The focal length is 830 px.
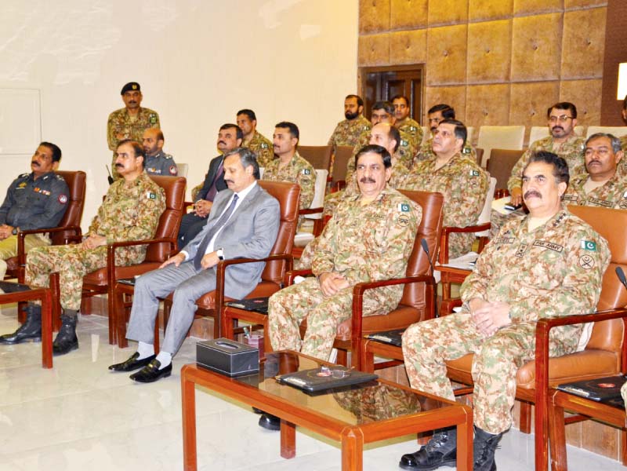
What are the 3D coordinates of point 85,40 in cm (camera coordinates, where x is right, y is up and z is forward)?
(-248, 213, 902)

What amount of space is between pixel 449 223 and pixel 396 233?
4.13 ft

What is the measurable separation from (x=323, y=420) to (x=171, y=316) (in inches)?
84.6

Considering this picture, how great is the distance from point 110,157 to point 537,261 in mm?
7042

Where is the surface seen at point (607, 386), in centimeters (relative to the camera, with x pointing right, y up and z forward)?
(100, -51, 281)

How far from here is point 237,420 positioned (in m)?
3.77

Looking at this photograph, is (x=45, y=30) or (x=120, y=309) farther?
(x=45, y=30)

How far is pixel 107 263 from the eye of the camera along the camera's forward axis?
5000mm

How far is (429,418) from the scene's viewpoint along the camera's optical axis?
7.93 ft

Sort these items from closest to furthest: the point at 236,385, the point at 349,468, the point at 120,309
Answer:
the point at 349,468
the point at 236,385
the point at 120,309

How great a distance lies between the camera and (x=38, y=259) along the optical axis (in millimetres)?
5160

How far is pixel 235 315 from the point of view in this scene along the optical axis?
4223 mm

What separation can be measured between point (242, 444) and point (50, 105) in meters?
6.37

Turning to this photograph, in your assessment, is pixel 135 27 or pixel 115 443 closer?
pixel 115 443

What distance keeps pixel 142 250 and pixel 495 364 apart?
3.03m

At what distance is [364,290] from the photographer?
370cm

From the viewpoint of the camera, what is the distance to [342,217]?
404 centimetres

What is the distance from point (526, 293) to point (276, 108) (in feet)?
25.9

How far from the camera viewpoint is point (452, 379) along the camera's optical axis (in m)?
3.27

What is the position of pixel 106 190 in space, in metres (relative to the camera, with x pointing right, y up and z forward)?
(-2.38, 0.52, 9.47)

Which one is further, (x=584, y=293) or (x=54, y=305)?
(x=54, y=305)

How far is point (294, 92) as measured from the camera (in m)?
10.9

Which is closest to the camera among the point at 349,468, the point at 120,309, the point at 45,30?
the point at 349,468
